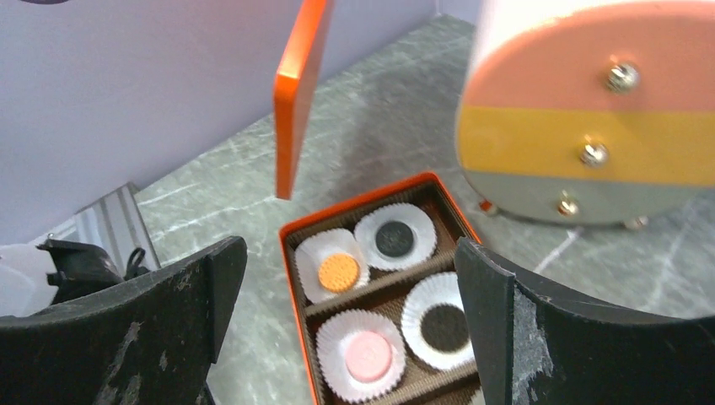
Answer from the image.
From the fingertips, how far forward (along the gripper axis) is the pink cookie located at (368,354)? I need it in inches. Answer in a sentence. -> In the gripper's forward direction, the gap from the tips to the pink cookie located at (368,354) measures 1.4 inches.
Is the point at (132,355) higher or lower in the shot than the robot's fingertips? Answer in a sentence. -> In the shot, the point at (132,355) appears lower than the robot's fingertips.
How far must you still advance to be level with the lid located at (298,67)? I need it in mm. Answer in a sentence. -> The forward offset of the lid located at (298,67) from the gripper's fingertips along the tool axis is 165 millimetres.
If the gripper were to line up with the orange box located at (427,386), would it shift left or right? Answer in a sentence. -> Compared with the jaws, the orange box located at (427,386) is off to the right.
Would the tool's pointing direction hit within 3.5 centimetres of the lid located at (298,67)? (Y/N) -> N
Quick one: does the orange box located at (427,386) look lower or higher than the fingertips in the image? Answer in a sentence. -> The orange box located at (427,386) is lower in the image.
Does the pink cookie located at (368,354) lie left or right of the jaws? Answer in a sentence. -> The pink cookie located at (368,354) lies to the gripper's right.
